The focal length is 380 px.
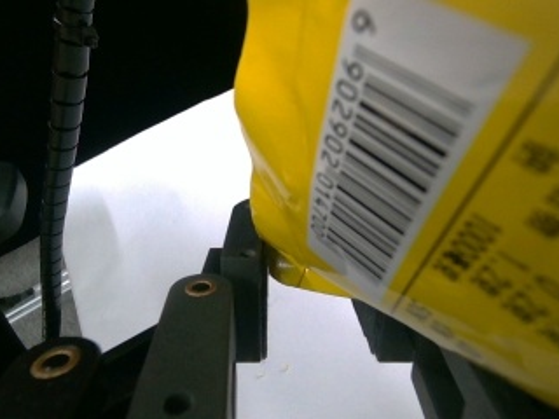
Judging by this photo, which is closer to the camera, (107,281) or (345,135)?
(345,135)

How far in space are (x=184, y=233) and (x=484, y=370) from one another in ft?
0.82

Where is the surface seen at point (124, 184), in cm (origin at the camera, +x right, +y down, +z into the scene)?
(-14.0, -2.3, 34.3)

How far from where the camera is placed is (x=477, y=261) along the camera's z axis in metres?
0.05

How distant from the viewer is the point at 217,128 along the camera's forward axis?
0.37m

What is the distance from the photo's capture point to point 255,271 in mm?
84

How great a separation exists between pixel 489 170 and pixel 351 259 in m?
0.03

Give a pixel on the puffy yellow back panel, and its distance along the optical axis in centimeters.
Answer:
[467, 175], 4.5 centimeters

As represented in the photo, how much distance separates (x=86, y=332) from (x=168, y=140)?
197 mm

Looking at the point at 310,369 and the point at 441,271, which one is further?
the point at 310,369

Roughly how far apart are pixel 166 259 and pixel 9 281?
1.18m

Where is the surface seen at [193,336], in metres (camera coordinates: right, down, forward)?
(-0.014, 0.021, 0.063)

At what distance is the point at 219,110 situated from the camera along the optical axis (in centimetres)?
39.2

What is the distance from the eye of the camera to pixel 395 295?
63 mm

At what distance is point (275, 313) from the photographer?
0.747 ft

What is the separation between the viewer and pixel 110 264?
11.15 inches

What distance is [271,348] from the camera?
214 millimetres

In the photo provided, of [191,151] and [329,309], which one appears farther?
[191,151]
